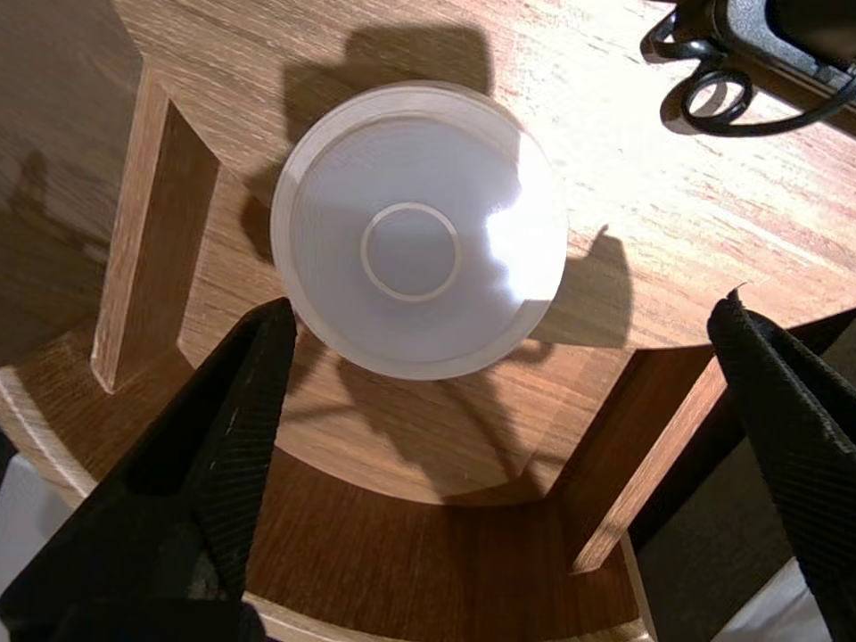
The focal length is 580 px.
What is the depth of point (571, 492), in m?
0.34
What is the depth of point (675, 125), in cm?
18.2
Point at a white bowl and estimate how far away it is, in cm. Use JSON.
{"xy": [420, 228], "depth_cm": 14.5}
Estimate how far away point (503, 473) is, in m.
0.36
